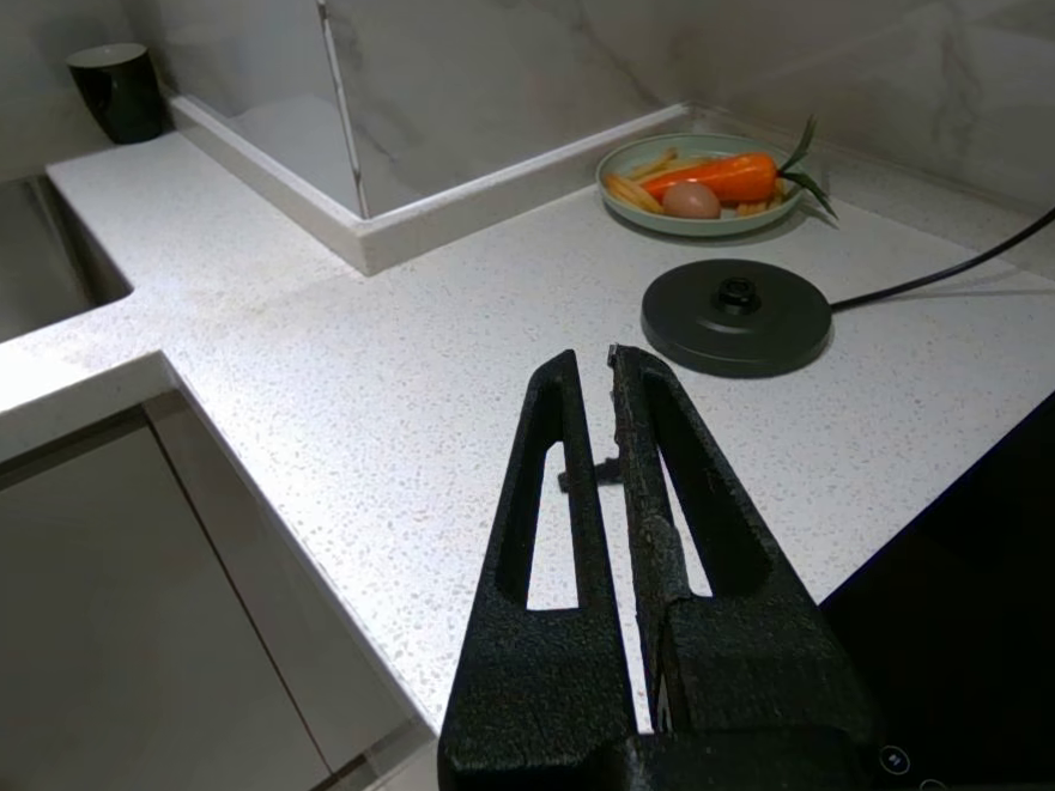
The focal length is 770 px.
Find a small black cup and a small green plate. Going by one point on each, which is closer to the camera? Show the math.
Small black cup: at (109, 70), depth: about 89.3 cm
Small green plate: at (636, 153), depth: about 79.9 cm
Depths: 79.9 < 89.3
Answer: small green plate
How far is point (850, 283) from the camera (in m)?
0.630
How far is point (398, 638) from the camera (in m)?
0.399
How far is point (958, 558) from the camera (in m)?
0.412
